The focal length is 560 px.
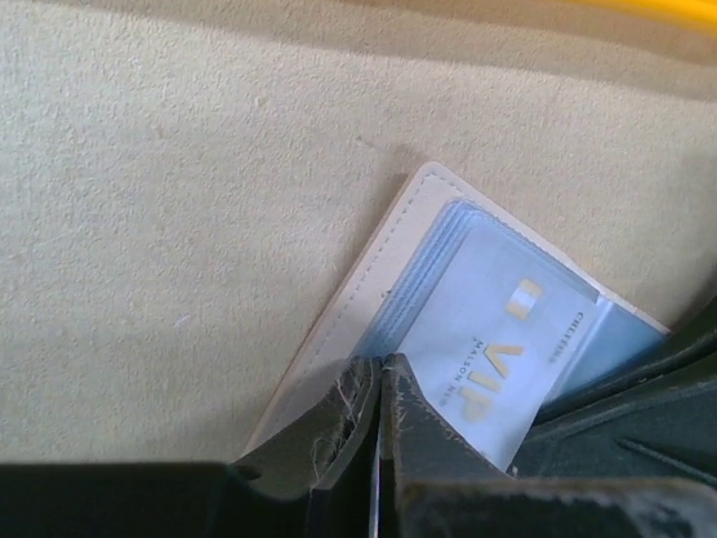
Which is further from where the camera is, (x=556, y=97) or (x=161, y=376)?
(x=556, y=97)

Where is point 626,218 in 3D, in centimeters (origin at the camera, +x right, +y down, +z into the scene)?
(9.1, -1.7, 18.1)

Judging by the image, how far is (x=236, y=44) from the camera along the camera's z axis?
0.13 m

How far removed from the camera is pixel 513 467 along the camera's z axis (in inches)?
6.51

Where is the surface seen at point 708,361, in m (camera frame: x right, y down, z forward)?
(0.104, 0.028, 0.154)

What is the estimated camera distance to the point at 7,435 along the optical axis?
132 mm

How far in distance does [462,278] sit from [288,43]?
0.248 ft

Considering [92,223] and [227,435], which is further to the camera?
[227,435]

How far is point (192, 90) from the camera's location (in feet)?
0.43

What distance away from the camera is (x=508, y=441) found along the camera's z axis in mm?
164

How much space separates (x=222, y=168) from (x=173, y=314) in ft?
0.12

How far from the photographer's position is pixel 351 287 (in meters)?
0.15

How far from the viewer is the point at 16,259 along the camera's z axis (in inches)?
4.93

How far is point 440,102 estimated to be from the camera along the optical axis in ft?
0.49

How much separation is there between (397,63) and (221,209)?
0.193ft

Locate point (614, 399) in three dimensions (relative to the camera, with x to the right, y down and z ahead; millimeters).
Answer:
(78, 40, 161)

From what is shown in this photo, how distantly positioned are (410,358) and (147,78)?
3.73 inches

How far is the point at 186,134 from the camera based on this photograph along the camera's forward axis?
131mm

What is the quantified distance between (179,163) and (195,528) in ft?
0.37

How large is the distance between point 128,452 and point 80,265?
0.157 ft

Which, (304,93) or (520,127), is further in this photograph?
(520,127)
